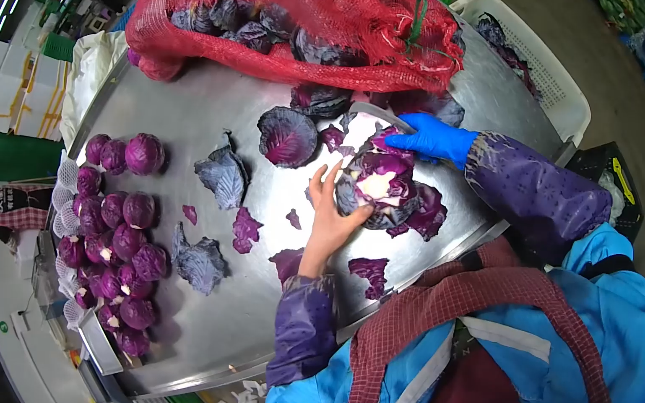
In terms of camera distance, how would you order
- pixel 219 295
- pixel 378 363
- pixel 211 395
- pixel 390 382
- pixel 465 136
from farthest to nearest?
pixel 211 395 → pixel 219 295 → pixel 465 136 → pixel 378 363 → pixel 390 382

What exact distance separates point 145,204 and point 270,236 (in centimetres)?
35.0

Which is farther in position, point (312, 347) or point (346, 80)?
point (346, 80)

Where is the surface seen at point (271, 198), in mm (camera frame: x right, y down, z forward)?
(-102, -5, 510)

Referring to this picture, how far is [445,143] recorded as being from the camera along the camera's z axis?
0.313 m

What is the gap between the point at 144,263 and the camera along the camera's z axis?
0.505 metres

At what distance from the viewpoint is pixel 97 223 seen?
524mm

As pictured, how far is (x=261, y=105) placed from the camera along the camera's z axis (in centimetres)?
51.7

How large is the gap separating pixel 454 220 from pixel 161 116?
77.3cm

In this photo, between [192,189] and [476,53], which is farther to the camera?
[192,189]

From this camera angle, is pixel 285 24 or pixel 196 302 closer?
pixel 285 24

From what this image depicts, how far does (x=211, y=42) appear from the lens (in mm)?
373

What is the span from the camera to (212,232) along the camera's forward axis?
550 millimetres

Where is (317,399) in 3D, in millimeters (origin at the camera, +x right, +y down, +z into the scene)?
(-4, 203, 208)

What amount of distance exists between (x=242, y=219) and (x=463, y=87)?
1.729 ft

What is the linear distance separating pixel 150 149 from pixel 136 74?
0.410 meters

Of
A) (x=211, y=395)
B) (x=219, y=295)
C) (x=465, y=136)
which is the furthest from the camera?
(x=211, y=395)

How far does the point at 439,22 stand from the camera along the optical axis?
0.341 meters

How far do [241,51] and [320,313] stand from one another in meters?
0.431

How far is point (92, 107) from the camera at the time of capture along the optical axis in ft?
2.201

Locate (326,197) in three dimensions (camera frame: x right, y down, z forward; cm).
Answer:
(0.6, -0.6, 38.9)

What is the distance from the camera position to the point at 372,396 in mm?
176

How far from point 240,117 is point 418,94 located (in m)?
0.375
